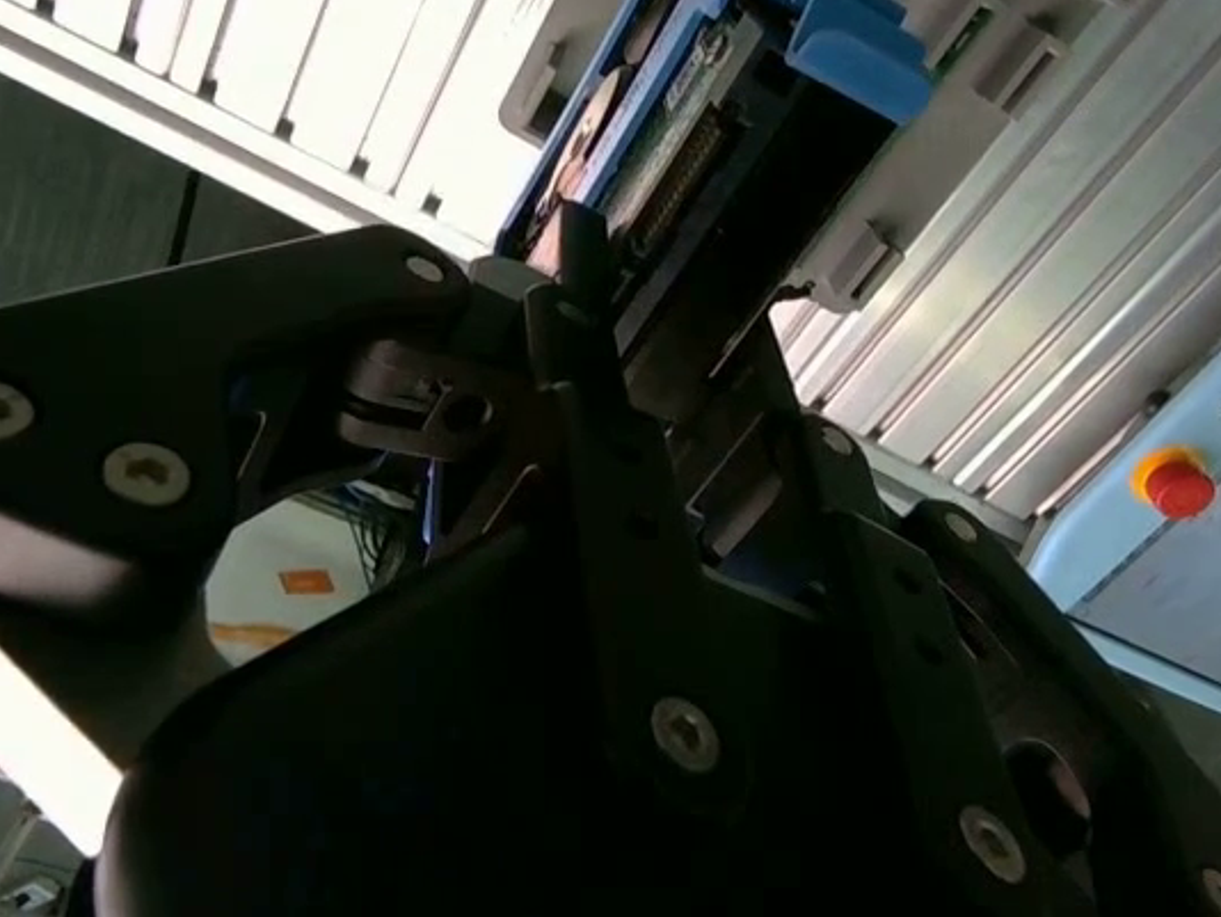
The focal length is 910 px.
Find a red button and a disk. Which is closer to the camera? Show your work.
Red button: at (1176, 485), depth ≈ 45.1 cm
Disk: at (707, 110), depth ≈ 13.4 cm
Depths: 13.4 < 45.1
Answer: disk
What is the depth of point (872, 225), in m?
0.440
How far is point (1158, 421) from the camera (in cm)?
45.8
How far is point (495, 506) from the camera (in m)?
0.103
